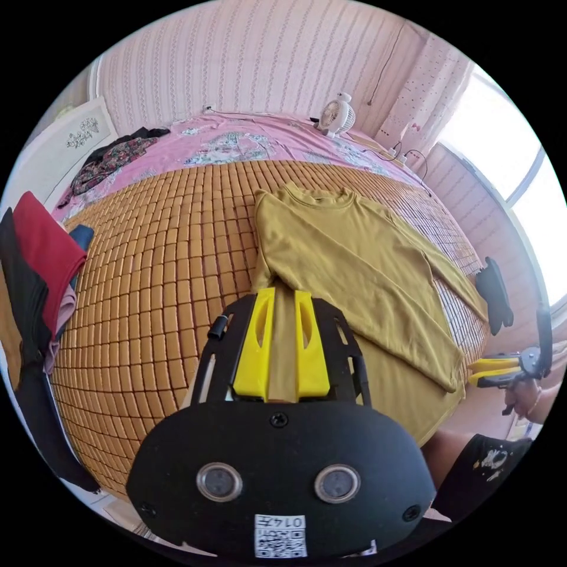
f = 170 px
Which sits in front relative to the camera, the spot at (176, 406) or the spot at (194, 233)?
spot at (176, 406)

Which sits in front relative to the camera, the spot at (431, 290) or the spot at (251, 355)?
spot at (251, 355)

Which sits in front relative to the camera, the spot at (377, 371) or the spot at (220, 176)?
spot at (377, 371)

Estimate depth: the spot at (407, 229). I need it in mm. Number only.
401

